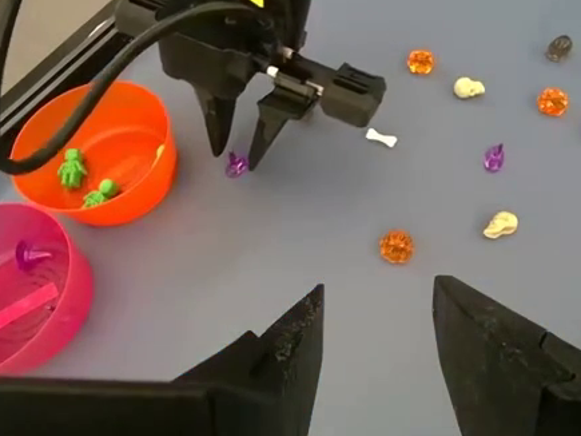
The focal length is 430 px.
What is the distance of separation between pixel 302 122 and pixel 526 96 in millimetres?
192

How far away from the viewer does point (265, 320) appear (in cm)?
29.5

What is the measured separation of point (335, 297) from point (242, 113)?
185mm

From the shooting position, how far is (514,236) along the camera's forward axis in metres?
0.296

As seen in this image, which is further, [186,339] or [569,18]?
[569,18]

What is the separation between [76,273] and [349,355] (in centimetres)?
18.6

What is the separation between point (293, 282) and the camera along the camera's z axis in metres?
0.304

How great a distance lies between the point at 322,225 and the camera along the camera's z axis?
1.055 feet

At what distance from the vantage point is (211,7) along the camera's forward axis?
0.226 meters

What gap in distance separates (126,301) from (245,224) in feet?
0.327

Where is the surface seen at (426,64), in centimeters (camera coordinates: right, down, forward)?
(12.1, -13.6, 37.5)

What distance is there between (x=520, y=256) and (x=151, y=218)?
275 mm

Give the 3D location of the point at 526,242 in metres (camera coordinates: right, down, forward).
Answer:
(0.168, 0.017, 0.292)

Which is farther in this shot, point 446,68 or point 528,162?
point 446,68

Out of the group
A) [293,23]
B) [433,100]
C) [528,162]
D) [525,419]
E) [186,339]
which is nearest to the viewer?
[525,419]

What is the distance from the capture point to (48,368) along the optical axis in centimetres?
30.1

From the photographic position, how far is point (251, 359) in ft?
0.210

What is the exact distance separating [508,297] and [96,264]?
0.295 metres

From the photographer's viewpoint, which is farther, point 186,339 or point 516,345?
point 186,339

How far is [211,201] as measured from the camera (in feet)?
1.131

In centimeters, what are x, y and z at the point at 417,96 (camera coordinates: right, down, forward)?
(10.9, -10.4, 36.5)

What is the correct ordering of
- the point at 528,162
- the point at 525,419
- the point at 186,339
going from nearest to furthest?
the point at 525,419
the point at 186,339
the point at 528,162

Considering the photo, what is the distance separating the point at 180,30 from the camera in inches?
9.10
